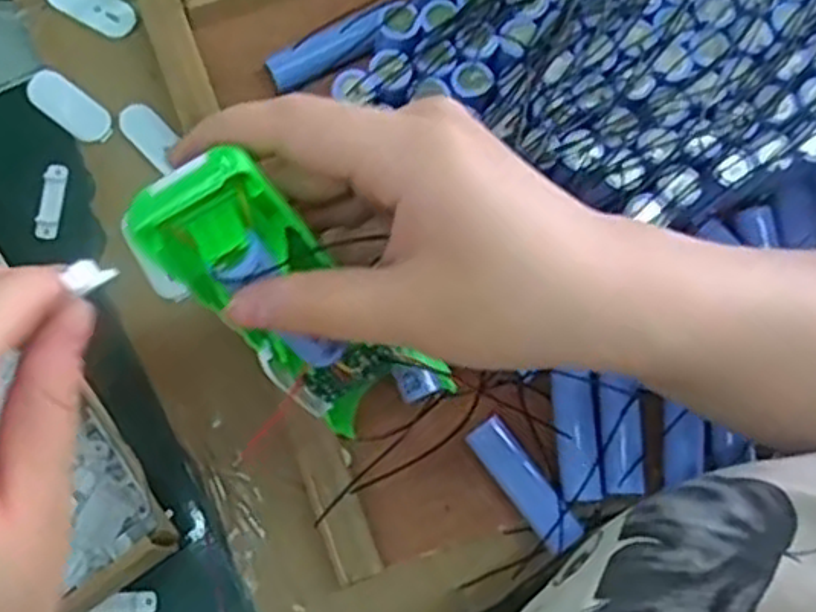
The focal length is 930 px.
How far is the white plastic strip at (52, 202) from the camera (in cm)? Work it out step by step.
Endpoints: (58, 164), (43, 241)
Actual span ≈ 3.9 cm
Apparent span = √((58 − 43)² + (241 − 164)²) = 78 px
Depth = focal length × actual span / apparent span = 930 × 3.9 / 78 = 46.5 cm
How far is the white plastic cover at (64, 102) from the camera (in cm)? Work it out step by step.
Endpoints: (31, 78), (109, 138)
Actual span ≈ 4.9 cm
Apparent span = √((109 − 31)² + (138 − 78)²) = 98 px
Depth = focal length × actual span / apparent span = 930 × 4.9 / 98 = 46.5 cm
